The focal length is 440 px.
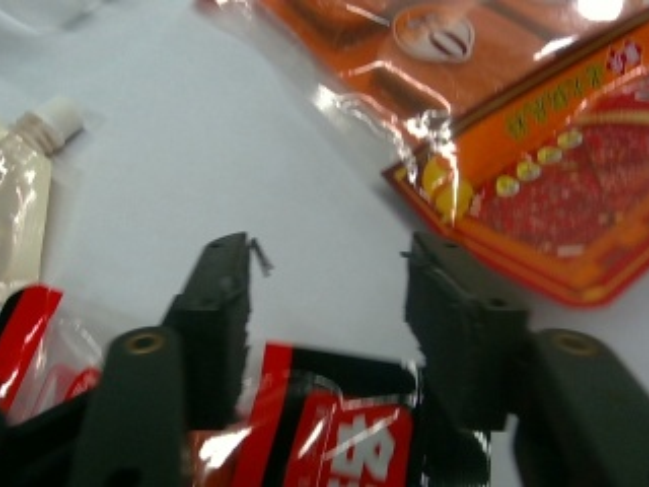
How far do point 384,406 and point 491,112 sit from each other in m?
0.119

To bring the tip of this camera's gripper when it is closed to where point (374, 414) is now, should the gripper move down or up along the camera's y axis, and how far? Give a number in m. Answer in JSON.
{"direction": "down", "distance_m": 0.042}

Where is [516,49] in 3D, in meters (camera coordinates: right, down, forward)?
(0.081, -0.082, 0.193)

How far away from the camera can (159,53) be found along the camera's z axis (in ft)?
0.744

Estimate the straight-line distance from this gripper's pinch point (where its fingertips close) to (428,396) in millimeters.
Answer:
50

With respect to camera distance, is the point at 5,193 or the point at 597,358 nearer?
the point at 597,358

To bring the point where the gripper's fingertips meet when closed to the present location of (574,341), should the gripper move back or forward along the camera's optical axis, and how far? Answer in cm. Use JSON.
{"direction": "back", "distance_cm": 4.2}

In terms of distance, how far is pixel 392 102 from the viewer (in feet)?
0.645

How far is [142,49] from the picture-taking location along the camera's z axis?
0.229 metres

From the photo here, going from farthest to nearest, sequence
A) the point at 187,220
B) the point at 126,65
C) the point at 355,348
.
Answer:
the point at 126,65 → the point at 187,220 → the point at 355,348

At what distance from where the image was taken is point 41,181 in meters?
0.173

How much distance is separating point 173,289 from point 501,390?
122 millimetres

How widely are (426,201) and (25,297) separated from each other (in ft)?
0.470

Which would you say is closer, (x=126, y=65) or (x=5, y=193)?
(x=5, y=193)

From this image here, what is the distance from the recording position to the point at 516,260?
5.52 inches

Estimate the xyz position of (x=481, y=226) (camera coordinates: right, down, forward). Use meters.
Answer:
(0.054, -0.006, 0.156)

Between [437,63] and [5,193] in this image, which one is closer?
[5,193]

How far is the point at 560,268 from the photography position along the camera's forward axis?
0.132 meters

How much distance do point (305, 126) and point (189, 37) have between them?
93 mm

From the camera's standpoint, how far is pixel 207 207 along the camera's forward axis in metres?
0.179

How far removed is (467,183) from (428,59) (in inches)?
2.63

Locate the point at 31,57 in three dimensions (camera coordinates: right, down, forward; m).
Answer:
(-0.160, -0.101, 0.227)

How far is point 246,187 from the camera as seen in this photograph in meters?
0.183

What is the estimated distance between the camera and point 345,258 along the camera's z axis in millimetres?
166

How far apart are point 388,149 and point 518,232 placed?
0.068 meters

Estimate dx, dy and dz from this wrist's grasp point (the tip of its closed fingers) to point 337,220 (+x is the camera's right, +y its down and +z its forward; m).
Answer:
(0.005, -0.016, 0.062)

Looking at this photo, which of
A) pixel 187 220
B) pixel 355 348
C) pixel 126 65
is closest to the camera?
pixel 355 348
